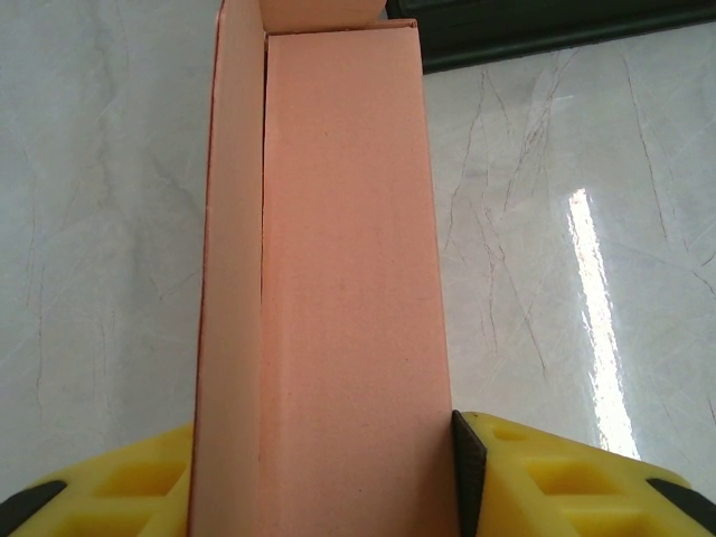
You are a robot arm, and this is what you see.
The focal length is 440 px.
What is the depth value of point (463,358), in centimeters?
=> 18.7
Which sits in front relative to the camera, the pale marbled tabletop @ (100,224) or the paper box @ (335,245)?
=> paper box
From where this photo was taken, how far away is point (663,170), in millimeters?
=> 203
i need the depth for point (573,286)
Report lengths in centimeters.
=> 19.1
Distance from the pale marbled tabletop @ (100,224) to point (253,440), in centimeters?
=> 18.1
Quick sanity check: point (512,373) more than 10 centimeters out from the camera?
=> yes
